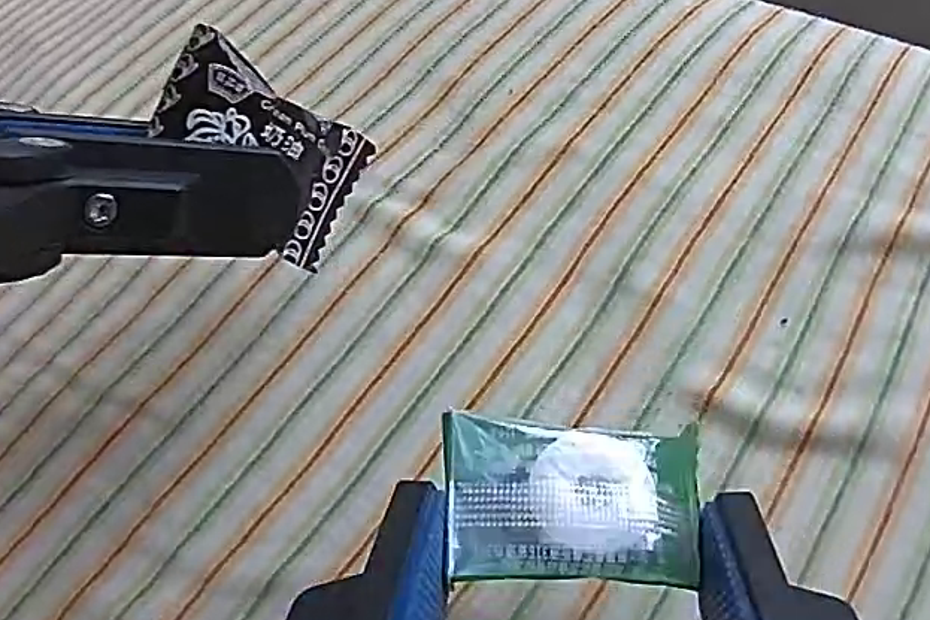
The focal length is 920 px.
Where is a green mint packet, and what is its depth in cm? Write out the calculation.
Position in the image: (570, 511)
Edge pixels: (568, 579), (573, 428)
Apparent size = sqrt((573 - 568)^2 + (579 - 428)^2) = 151 px
Real size ≈ 2.2 cm
Distance from the camera = focal length * real size / apparent size = 920 * 2.2 / 151 = 13.4 cm
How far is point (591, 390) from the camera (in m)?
0.165
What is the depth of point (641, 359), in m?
0.169
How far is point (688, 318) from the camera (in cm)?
17.5
